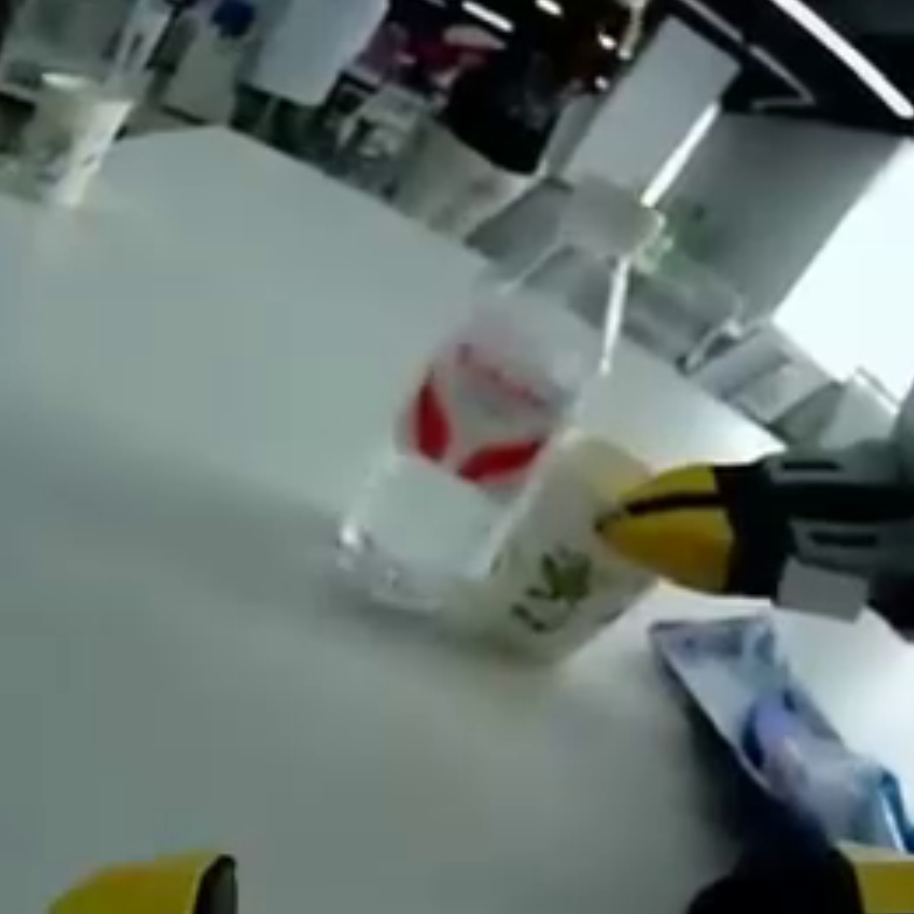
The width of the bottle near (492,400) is 5.1 cm.
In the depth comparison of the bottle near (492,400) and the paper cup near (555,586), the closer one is the bottle.
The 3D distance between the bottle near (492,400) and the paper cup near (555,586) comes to 8.4 cm.
